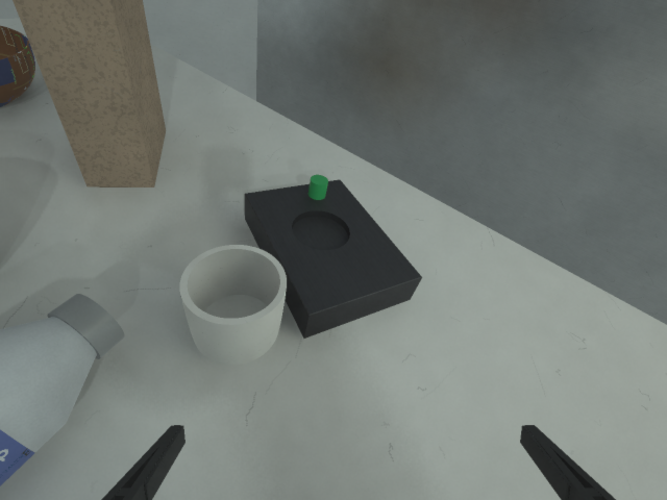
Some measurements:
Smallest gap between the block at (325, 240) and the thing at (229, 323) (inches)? 0.3
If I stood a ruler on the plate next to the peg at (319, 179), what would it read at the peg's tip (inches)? 0.5
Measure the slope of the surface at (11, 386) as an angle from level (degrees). 38
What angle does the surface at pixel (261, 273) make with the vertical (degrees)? 1
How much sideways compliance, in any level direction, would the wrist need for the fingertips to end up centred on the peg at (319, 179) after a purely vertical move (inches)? 7.4
